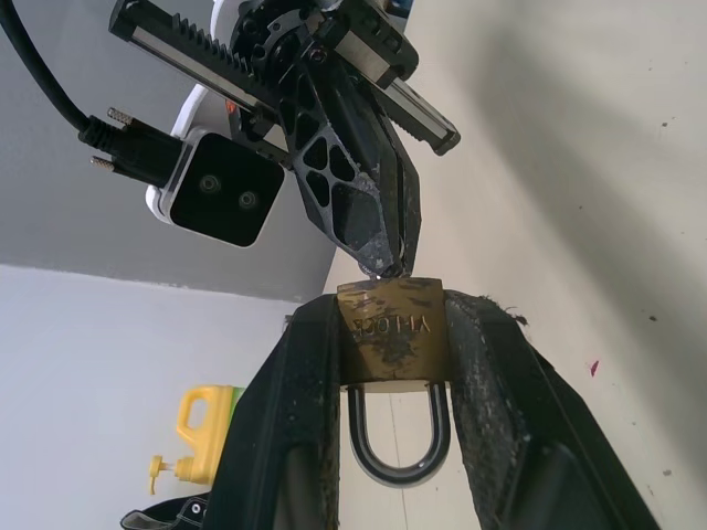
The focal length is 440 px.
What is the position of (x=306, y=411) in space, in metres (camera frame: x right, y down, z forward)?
(-0.007, 0.021, 0.062)

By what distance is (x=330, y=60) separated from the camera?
12.3 centimetres

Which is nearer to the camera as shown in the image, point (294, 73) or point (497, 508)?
point (497, 508)

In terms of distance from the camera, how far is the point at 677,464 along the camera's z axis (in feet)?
0.453

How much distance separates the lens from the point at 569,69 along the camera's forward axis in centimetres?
21.8

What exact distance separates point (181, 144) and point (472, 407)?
13.4 centimetres

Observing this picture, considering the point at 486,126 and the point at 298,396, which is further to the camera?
the point at 486,126

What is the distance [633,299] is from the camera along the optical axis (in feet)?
0.536

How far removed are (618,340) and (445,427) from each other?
0.112 meters

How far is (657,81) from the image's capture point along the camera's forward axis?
16.7cm

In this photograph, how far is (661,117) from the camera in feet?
0.536

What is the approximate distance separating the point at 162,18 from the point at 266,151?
0.054 metres

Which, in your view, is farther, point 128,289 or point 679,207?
point 128,289

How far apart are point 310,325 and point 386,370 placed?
0.019m

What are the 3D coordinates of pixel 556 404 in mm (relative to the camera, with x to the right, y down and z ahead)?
(29, 20, 63)

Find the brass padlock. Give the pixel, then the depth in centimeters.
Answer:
(391, 331), 8.9 centimeters

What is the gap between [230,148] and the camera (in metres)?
0.158

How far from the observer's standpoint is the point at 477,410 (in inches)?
2.92
